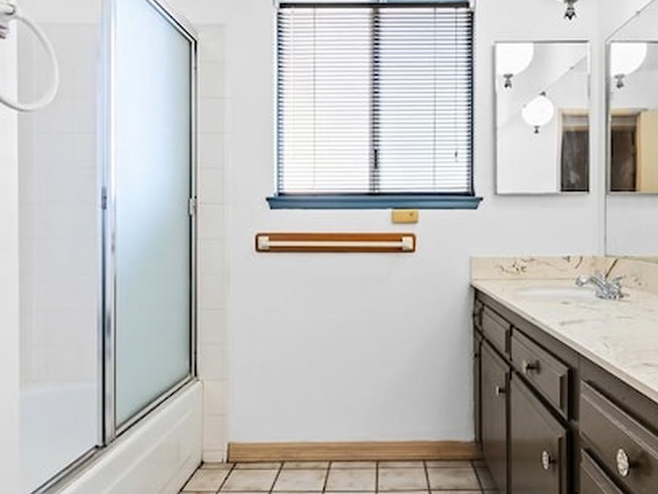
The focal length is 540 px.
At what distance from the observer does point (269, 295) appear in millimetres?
2599

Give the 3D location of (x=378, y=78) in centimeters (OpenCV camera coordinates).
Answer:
(24, -80, 254)

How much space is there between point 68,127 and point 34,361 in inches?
40.0

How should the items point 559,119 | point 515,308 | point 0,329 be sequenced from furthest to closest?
point 559,119
point 515,308
point 0,329

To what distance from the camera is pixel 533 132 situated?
242 centimetres

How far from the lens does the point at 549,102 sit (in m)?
2.40

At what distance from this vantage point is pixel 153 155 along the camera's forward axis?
2.19 m

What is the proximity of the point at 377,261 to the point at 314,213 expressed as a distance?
14.7 inches

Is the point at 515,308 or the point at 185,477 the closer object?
the point at 515,308

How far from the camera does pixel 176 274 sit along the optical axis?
242 centimetres

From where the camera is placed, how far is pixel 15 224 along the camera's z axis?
3.53 feet

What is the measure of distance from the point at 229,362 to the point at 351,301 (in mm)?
640

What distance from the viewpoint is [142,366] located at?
83.4 inches

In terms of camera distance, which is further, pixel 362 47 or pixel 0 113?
pixel 362 47

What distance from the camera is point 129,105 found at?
200cm

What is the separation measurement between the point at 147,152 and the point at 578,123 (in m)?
1.87

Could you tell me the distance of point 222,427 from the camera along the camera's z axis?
262 centimetres

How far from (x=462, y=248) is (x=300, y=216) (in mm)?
779

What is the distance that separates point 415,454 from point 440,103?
1.66m

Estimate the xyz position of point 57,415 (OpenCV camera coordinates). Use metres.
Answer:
(-1.02, 0.64, 2.20)

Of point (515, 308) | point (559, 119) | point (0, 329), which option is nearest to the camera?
point (0, 329)

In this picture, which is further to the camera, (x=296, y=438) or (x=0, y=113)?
(x=296, y=438)

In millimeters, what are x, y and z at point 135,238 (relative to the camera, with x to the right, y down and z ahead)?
(-690, -31, 2048)
